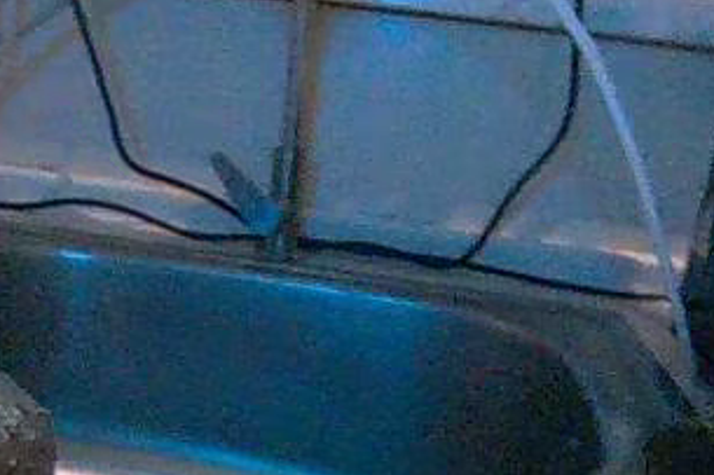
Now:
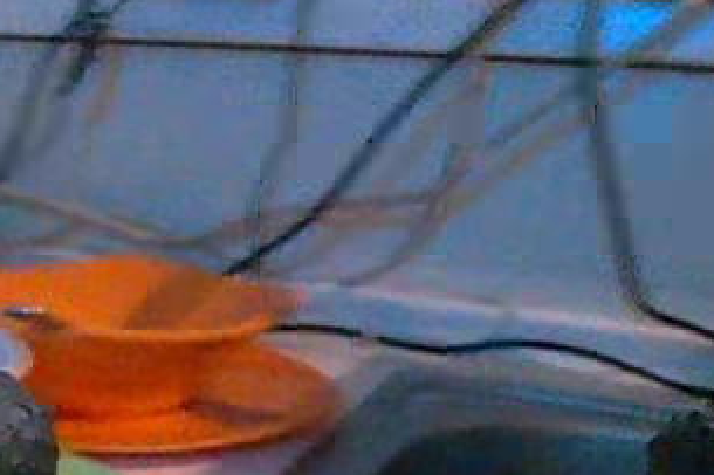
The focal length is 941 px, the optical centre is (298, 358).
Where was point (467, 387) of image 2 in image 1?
[5, 226]
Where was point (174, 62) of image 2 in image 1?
out of view
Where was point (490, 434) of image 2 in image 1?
[7, 255]
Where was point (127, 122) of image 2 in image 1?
out of view
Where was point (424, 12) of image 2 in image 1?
out of view
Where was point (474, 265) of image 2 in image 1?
[28, 137]
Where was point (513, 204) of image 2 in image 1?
[52, 87]
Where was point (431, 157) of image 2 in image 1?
out of view
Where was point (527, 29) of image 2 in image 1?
out of view
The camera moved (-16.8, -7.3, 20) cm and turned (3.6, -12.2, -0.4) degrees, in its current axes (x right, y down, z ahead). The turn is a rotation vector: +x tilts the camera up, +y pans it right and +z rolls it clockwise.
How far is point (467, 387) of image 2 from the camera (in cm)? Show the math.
In image 1: (5, 226)
Lens distortion: small
Corrected for the turn = (5, 226) rotated by (-3.6, 12.2, 0.4) degrees = (216, 289)
Parallax in x = 216 - 467 = -251 px
Pixels from centre = 216 - 298 = -82 px
Depth = (focal length * move right - pixels from centre * move ahead) / parallax = (941 * (-16.8) - (-82) * 20) / (-251) = (-15808.8 - (-1640)) / (-251) = -14168.8 / (-251) = 56.4 cm
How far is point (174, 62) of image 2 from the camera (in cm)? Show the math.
In image 1: out of view, so can't triangulate
Depth ~ 65.2 cm
